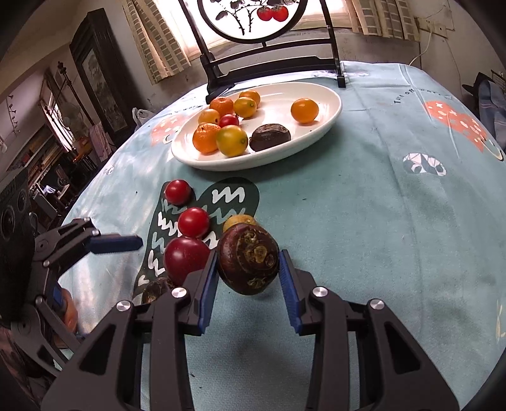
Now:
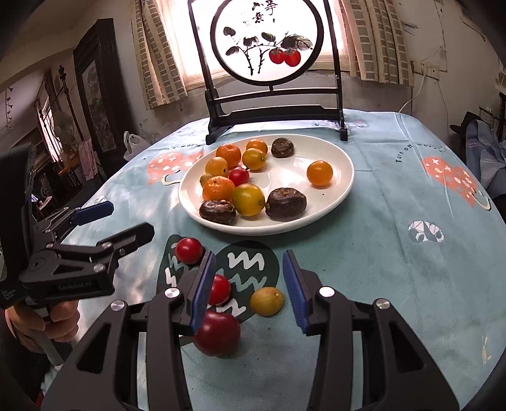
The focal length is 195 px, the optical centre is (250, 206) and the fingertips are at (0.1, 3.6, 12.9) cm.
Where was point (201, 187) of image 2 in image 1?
[192, 136]
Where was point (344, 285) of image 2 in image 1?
[326, 215]
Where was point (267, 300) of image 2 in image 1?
[237, 224]
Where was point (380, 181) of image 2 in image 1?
[374, 118]
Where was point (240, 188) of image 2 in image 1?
[223, 130]
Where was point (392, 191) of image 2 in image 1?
[387, 126]
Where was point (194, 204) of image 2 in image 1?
[187, 152]
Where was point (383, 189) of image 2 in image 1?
[376, 124]
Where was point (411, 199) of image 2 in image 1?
[407, 133]
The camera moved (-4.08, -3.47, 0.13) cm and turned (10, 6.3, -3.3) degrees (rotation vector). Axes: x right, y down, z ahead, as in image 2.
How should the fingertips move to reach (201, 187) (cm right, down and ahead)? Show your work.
Match in image 1: (192, 136)
Lens distortion: too large to triangulate
Depth by eye ≈ 30.7 cm
Right of the camera ≈ -7.9 cm
Down from the camera ≈ -3.1 cm
Offset = (right, down, depth) - fingertips = (-7.9, -3.1, 30.7) - (0.1, 3.6, 12.9) = (-8.0, -6.7, 17.8) cm
Between the fingers? no
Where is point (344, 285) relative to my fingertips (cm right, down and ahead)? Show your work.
Match in image 1: (326, 215)
Lens distortion: too large to triangulate
Depth by eye ≈ 15.1 cm
Right of the camera ≈ 8.5 cm
Down from the camera ≈ 7.2 cm
Offset = (right, down, depth) - fingertips = (8.5, 7.2, 15.1) - (0.1, 3.6, 12.9) = (8.4, 3.6, 2.2) cm
Between the fingers? no
